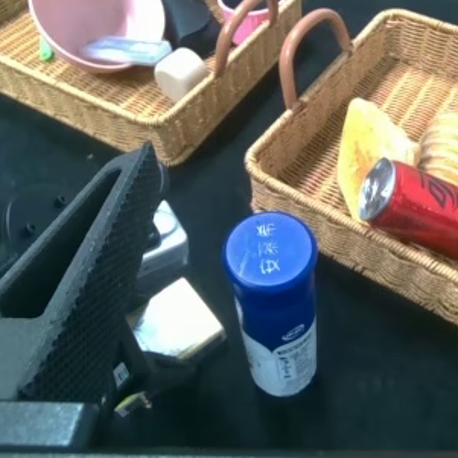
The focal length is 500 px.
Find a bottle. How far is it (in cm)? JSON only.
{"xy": [273, 302], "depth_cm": 25.5}
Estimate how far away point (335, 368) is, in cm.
38.7
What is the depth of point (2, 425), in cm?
6.3
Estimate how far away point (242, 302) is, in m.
0.26
